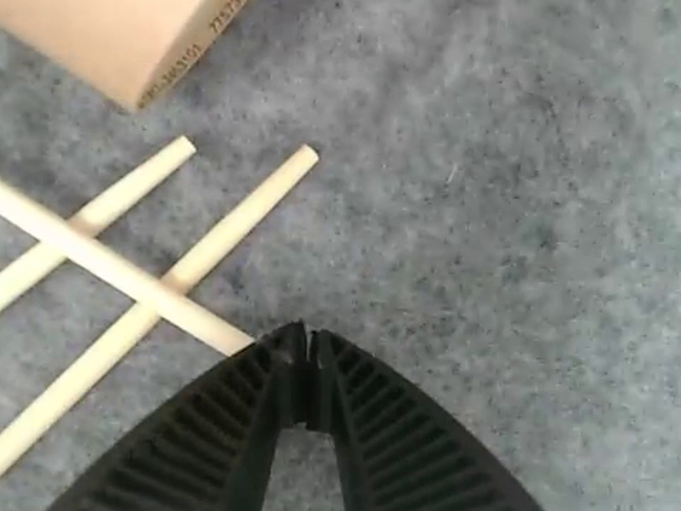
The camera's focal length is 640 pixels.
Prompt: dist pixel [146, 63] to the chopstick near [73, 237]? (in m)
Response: 0.042 meters

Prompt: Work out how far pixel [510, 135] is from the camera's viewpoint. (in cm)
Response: 15.0 centimeters

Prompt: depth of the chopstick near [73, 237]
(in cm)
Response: 12.8 centimeters

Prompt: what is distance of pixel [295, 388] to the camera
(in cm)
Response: 12.1 centimeters

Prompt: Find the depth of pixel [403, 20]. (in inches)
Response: 5.8 inches

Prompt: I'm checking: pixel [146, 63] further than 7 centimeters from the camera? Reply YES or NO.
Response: YES

